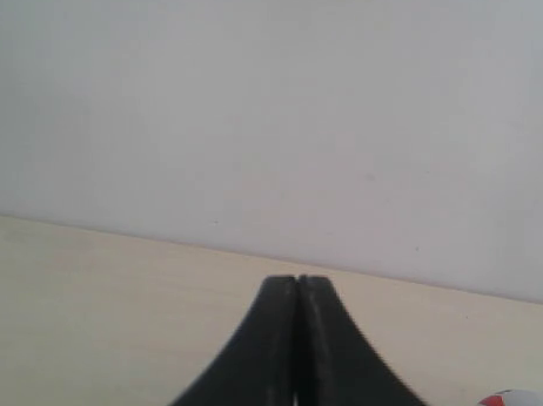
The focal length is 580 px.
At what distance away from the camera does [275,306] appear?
0.101 metres

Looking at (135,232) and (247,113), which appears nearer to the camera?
(247,113)

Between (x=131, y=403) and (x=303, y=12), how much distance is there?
40.8 centimetres

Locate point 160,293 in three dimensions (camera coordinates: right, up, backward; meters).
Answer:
(-0.114, -0.093, -0.609)

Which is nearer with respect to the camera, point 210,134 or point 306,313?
point 306,313

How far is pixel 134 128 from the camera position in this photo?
66.9cm

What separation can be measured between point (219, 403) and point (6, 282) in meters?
0.573

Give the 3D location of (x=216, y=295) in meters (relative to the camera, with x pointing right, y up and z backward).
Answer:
(-0.058, -0.097, -0.625)

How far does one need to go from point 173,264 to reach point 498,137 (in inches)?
15.79

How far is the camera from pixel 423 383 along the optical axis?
54.0 centimetres

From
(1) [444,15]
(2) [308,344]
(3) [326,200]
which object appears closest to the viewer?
(2) [308,344]

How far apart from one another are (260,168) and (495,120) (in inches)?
10.86

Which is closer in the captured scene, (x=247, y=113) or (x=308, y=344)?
(x=308, y=344)

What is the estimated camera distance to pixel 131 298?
1.945ft

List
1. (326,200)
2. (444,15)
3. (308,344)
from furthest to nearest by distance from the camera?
(326,200) → (444,15) → (308,344)

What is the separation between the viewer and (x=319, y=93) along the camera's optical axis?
0.641 metres

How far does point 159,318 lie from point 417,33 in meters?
0.396

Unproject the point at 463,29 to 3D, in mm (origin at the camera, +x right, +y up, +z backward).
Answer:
(206, 186, -605)

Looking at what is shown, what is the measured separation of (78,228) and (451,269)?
0.465 meters

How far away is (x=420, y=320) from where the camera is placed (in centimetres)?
64.6

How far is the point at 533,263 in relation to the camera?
72.2cm

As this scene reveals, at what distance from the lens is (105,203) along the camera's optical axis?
711 millimetres

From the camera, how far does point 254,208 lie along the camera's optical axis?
705 mm
